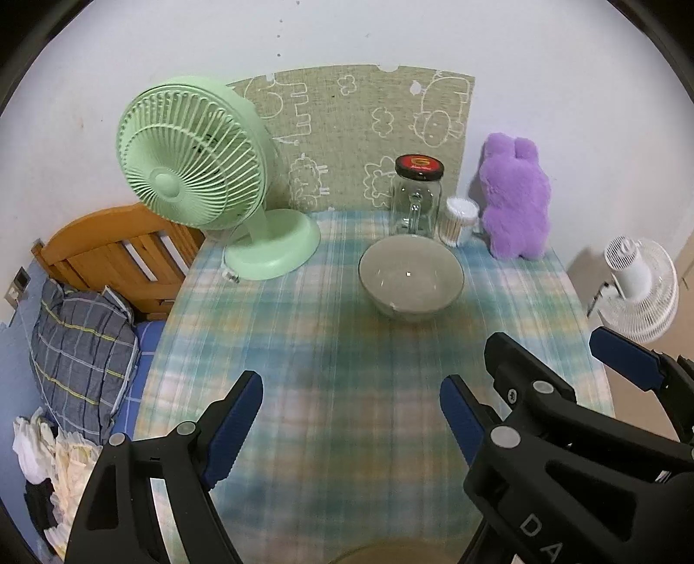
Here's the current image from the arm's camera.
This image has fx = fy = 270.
1. Tell me the distance from the camera to point (168,139). (Unit: cm) Tell me briefly.
About 17.2 cm.
2. Could you estimate how far point (442,441) is from the camera? (Unit: cm) Tell me briefly.
About 25.5 cm.
3. What's the depth of point (328,255) in this frame? (Unit: cm) Tell me briefly.
42.7 cm.
